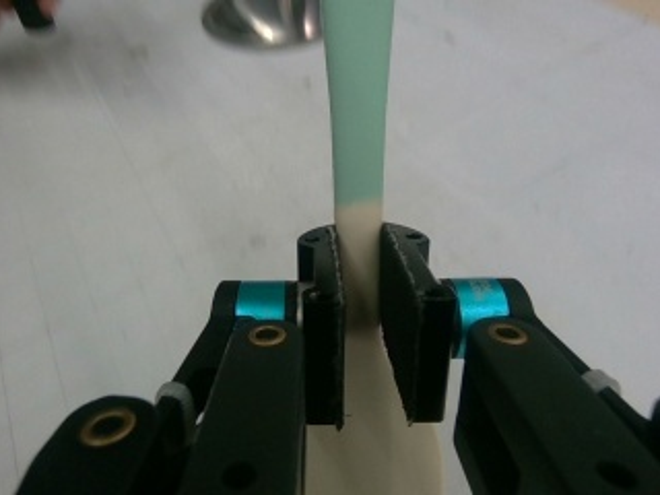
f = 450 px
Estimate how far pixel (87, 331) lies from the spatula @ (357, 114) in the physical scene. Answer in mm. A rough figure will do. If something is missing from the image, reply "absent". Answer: 186 mm
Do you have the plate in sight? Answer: nope
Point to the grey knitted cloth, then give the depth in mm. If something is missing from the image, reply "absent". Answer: absent
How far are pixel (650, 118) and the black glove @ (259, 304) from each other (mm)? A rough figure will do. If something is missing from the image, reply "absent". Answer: absent
